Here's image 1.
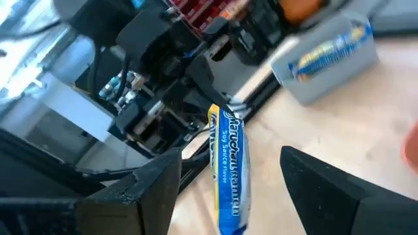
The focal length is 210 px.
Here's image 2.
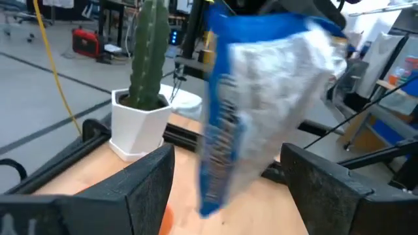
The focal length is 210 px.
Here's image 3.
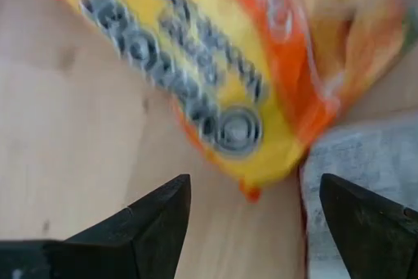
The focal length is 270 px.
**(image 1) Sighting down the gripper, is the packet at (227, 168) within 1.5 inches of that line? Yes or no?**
No.

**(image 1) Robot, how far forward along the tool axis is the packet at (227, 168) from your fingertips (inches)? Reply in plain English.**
About 3.0 inches, forward only.

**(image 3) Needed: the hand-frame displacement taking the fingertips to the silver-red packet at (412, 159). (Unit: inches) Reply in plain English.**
It needs 3.1 inches to the right, 0.2 inches up and 0.9 inches forward.

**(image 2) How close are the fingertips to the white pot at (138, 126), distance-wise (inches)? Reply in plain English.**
Approximately 15.0 inches.

